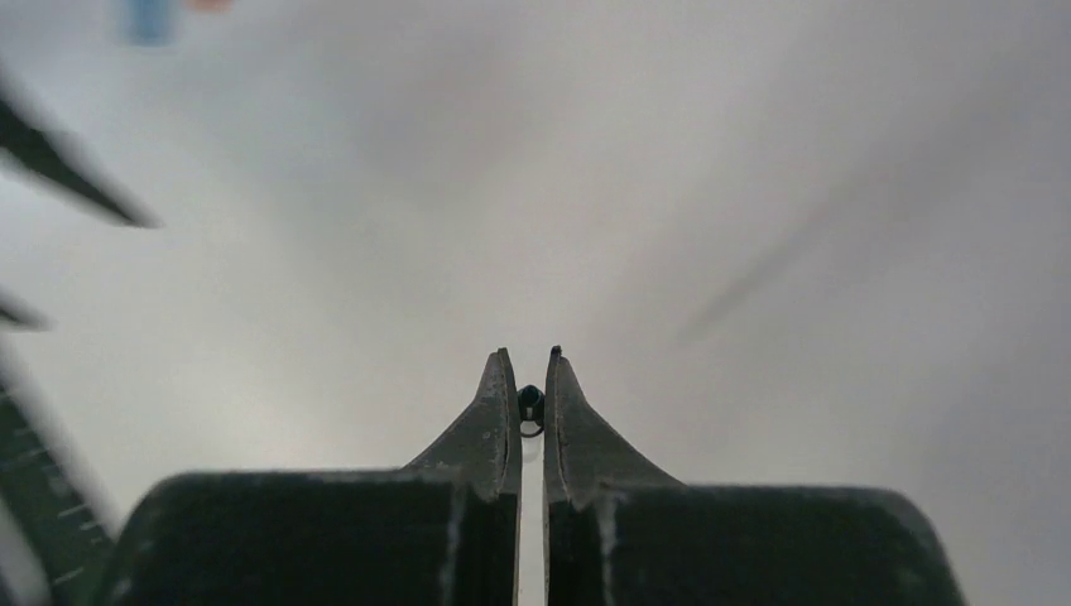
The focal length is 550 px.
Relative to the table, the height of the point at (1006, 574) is 0 millimetres.
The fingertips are 185 millimetres off the table.
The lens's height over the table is 334 millimetres.
